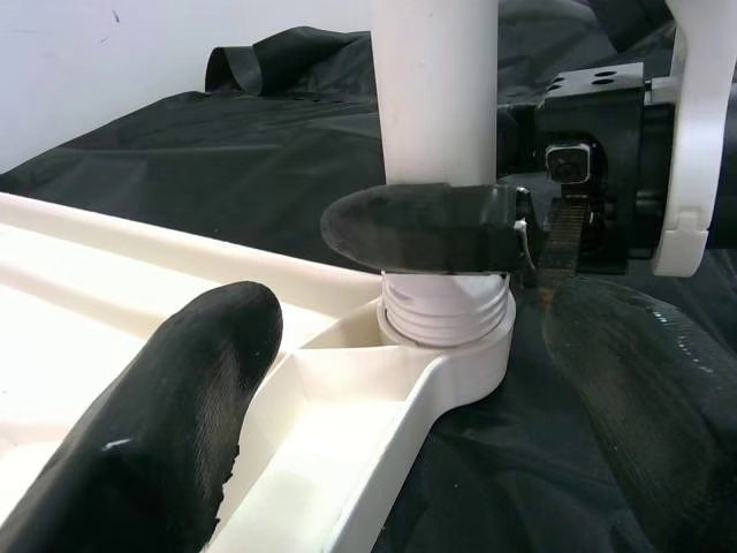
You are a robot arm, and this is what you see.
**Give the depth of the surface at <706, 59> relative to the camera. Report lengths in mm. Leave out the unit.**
116

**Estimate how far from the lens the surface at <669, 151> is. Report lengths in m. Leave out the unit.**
0.130

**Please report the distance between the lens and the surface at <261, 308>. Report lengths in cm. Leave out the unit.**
9.2

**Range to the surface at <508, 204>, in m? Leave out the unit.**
0.134

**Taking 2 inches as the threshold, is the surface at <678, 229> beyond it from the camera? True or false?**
true

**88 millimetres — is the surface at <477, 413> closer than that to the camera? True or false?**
false

